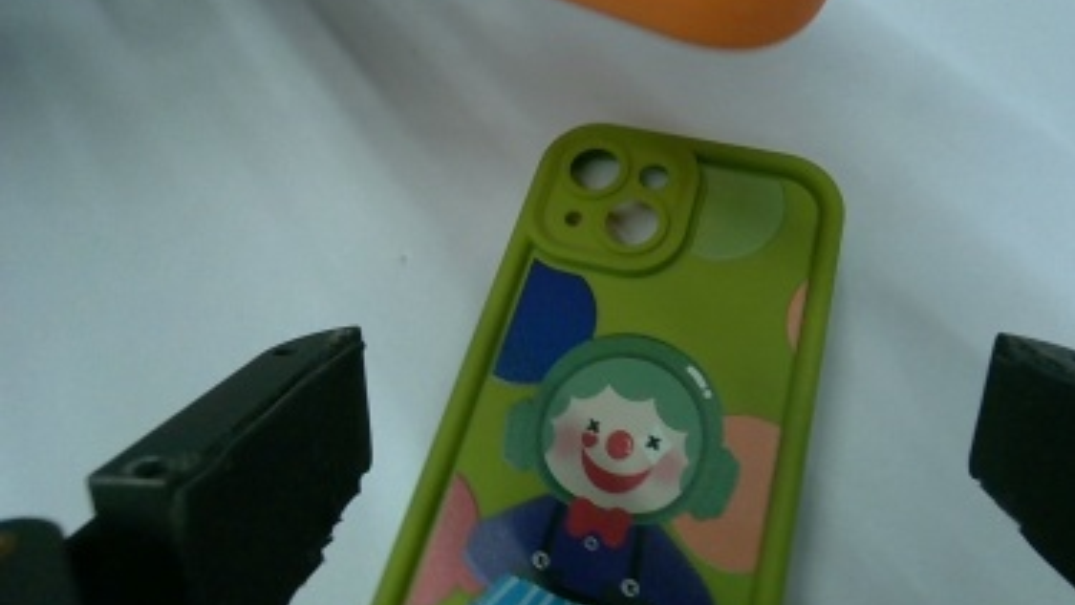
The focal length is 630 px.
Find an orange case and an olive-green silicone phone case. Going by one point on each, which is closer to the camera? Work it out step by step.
Orange case: pixel (715, 1), depth ≈ 7.9 cm
Olive-green silicone phone case: pixel (597, 531), depth ≈ 12.3 cm
Depths: 7.9 < 12.3
Closer: orange case
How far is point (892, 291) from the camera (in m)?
0.147
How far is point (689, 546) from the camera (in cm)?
12.0
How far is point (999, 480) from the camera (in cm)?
8.3
